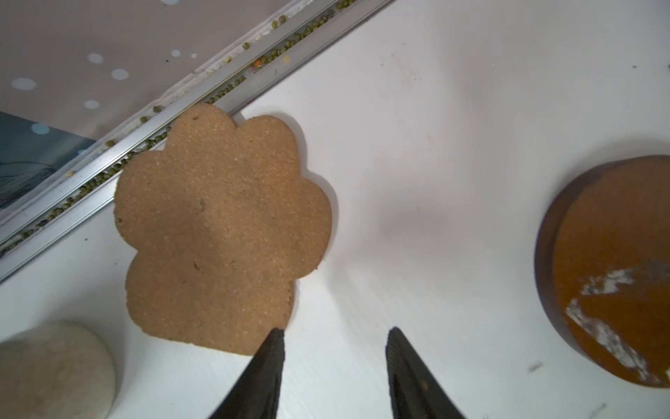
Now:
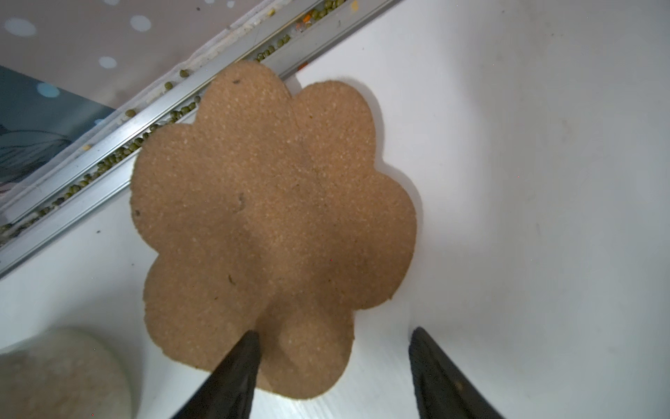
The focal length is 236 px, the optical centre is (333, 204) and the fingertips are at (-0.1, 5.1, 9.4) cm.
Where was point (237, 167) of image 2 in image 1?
[198, 180]
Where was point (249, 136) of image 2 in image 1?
[206, 156]
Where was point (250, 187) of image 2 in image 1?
[208, 194]
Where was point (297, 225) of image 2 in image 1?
[244, 219]
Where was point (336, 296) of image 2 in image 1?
[277, 270]
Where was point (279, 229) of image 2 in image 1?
[231, 224]
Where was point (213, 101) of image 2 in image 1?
[178, 133]
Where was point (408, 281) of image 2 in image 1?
[330, 255]
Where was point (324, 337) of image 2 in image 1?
[269, 303]
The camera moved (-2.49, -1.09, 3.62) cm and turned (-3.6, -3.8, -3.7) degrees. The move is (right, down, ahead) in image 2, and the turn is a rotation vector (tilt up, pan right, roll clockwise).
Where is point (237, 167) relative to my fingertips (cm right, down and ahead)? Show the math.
Match in image 1: (198, 180)
Lens distortion: small
With the camera's turn undone = (198, 180) rotated by (3.6, 3.8, 3.7) degrees = (219, 158)
Shift in x = 219 - 237 = -18 px
Pixels from centre = 219 - 333 = -114 px
Depth = (focal length · move right - pixels from centre · move ahead) / shift = (236 · (-2.49) - (-114) · 3.62) / (-18) = (-587.64 - (-412.68)) / (-18) = -174.96 / (-18) = 9.7 cm
Right of the camera = (x - centre x) · depth / focal length = (237 - 333) · 9.7 / 236 = -3.9 cm
Down from the camera = (y - centre y) · depth / focal length = (167 - 204) · 9.7 / 236 = -1.5 cm
Offset = (right, down, depth) - fingertips = (-3.9, -1.5, 9.7) - (-0.1, 5.1, 9.4) = (-3.8, -6.6, 0.3) cm
Would closing now pinch that exact spot? no
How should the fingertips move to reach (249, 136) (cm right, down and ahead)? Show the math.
Match in image 1: (206, 156)
Lens distortion: small
With the camera's turn undone = (206, 156) rotated by (3.6, 3.8, 3.7) degrees = (227, 135)
Shift in x = 227 - 249 = -22 px
Pixels from centre = 227 - 333 = -106 px
Depth = (focal length · move right - pixels from centre · move ahead) / shift = (236 · (-2.49) - (-106) · 3.62) / (-22) = (-587.64 - (-383.72)) / (-22) = -203.92 / (-22) = 9.3 cm
Right of the camera ≈ -3.3 cm
Down from the camera ≈ -2.5 cm
Offset = (right, down, depth) - fingertips = (-3.3, -2.5, 9.3) - (-0.1, 5.1, 9.4) = (-3.2, -7.6, -0.1) cm
Would closing now pinch that exact spot? no
